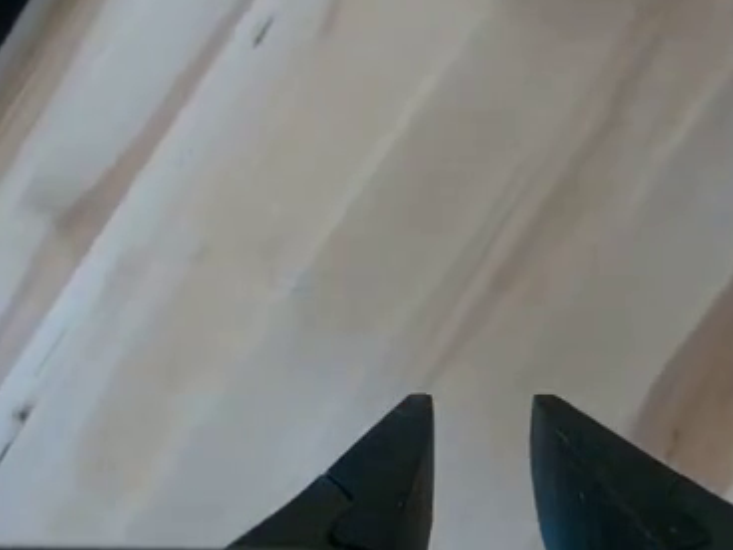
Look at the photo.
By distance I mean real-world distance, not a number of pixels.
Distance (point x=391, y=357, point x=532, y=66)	5.0 in
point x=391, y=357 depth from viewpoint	10.1 in
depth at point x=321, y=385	10.4 in
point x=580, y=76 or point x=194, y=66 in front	Point x=580, y=76
